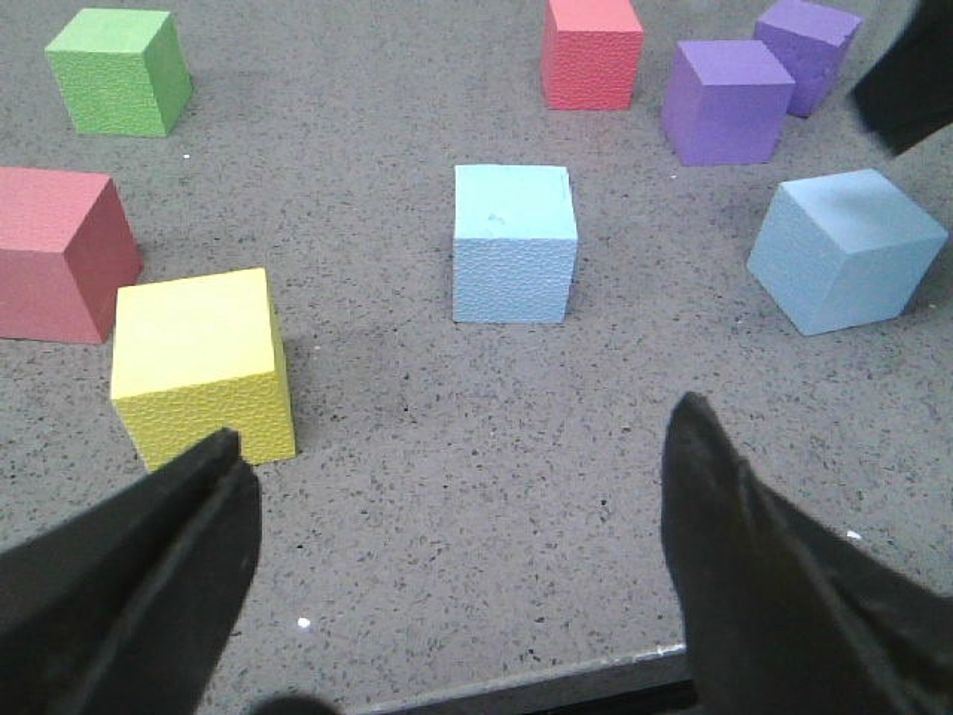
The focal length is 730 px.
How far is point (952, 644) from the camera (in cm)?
6.4
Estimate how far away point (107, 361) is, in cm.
36.2
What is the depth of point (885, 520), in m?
0.32
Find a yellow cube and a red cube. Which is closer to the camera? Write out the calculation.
Yellow cube: at (197, 343), depth ≈ 29.1 cm
Red cube: at (67, 245), depth ≈ 33.0 cm
Depths: 29.1 < 33.0
Closer to the camera: yellow cube
